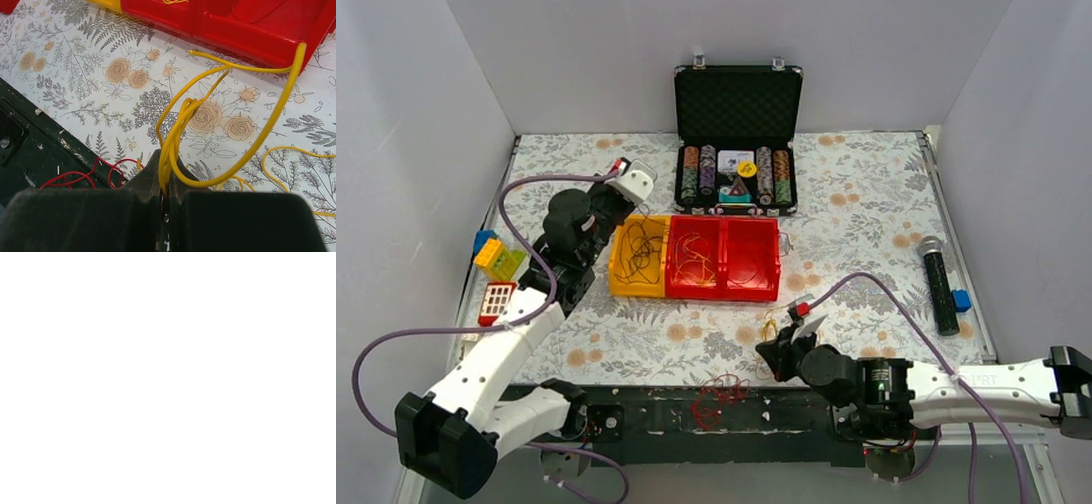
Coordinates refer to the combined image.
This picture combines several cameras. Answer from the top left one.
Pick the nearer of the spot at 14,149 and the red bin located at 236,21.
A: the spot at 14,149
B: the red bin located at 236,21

B

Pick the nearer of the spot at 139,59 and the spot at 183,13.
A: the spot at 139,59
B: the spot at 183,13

B

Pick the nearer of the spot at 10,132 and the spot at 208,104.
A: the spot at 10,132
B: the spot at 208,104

B

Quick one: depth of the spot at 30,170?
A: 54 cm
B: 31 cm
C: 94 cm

B

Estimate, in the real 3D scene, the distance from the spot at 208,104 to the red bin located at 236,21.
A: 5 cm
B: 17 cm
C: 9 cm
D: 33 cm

C

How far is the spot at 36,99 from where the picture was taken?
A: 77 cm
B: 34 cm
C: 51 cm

B

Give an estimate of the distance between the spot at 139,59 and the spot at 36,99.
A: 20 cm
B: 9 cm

A

